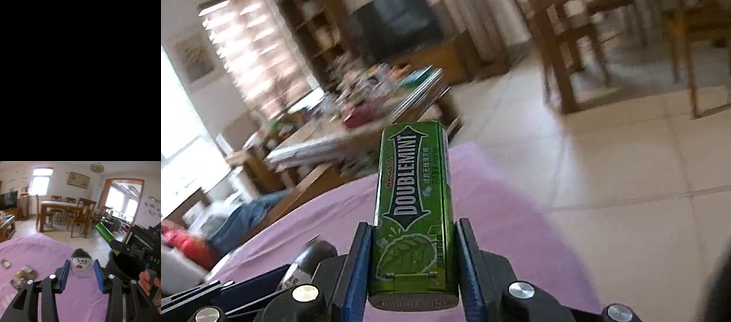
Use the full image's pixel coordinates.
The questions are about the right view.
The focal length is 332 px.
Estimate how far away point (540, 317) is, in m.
0.069
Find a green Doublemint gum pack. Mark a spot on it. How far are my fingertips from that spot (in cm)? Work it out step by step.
Where the fingertips would meet: at (416, 243), depth ≈ 12.9 cm
Green Doublemint gum pack: at (413, 216), depth ≈ 11.9 cm
Forward = object depth - fingertip depth = 11.9 - 12.9 = -1.0 cm
Right of the fingertips ≈ -0.1 cm
Down from the fingertips ≈ -1.3 cm
Distance = √(forward² + right² + down²) = √((-1.0)² + (-0.1)² + (-1.3)²) = 1.6 cm
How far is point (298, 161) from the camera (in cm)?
255.9
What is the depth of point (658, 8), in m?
2.053
